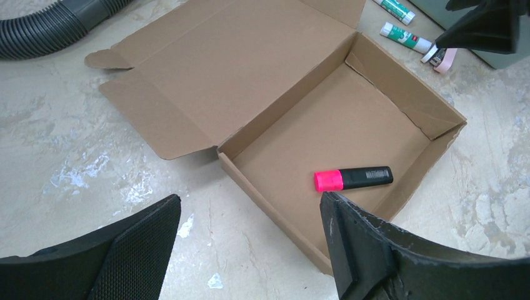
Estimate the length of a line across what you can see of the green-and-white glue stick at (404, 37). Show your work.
Actual size: about 8.3 cm
Opposite edges: (382, 27), (429, 49)
Size in pixels = sqrt((429 - 382)^2 + (49 - 27)^2) = 52 px
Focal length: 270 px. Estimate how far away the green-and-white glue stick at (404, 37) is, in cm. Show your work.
Depth = focal length * actual size / size in pixels = 270 * 8.3 / 52 = 43.1 cm
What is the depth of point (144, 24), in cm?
40.2
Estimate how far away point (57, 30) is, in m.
0.347
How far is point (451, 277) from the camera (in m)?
0.053
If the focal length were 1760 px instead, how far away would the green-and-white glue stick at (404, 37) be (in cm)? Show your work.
Depth = focal length * actual size / size in pixels = 1760 * 8.3 / 52 = 280.9 cm
